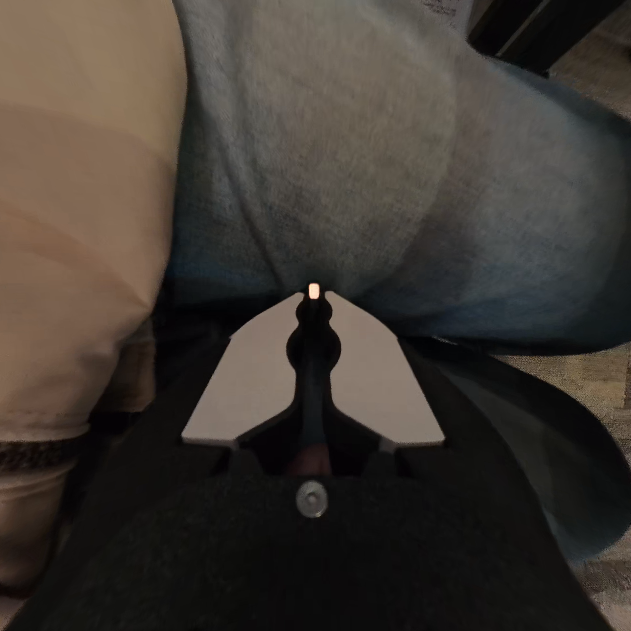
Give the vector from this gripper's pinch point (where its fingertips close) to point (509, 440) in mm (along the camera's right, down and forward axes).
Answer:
(113, 82, 10)

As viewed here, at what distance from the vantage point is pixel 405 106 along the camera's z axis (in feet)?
0.352

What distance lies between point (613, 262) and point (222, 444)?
8.14 inches

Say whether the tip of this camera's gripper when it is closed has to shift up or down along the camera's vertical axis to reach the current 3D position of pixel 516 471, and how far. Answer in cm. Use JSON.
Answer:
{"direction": "down", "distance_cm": 4.3}

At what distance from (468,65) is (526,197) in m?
0.064

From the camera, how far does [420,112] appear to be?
10.8cm

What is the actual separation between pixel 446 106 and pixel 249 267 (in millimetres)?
109

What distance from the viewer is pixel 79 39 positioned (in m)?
0.062

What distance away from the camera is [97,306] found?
74mm

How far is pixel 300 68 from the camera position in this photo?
102 millimetres

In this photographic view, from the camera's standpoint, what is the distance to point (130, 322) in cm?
8.5

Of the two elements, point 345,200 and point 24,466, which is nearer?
point 24,466

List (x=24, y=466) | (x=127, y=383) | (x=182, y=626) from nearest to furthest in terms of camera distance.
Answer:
(x=182, y=626)
(x=24, y=466)
(x=127, y=383)

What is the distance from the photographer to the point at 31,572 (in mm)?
68

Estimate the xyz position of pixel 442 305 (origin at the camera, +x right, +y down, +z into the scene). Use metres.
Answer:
(0.070, -0.005, 0.147)

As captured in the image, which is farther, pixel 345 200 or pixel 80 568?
pixel 345 200

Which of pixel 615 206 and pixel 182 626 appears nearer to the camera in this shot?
pixel 182 626

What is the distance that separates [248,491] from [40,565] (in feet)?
0.237

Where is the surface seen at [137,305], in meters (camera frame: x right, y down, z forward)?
(-0.057, -0.003, 0.085)

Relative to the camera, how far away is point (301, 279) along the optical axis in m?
0.131

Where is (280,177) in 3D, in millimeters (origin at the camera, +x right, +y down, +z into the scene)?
(-14, -57, 109)

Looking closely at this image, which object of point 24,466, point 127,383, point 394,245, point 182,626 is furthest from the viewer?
point 394,245

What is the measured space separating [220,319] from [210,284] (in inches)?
1.16

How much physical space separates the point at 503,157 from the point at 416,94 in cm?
5.0

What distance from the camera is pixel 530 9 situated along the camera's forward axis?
0.381m

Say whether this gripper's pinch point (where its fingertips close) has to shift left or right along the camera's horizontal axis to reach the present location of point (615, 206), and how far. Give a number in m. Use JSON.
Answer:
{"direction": "right", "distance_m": 0.156}

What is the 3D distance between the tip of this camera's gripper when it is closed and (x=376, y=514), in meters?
0.107
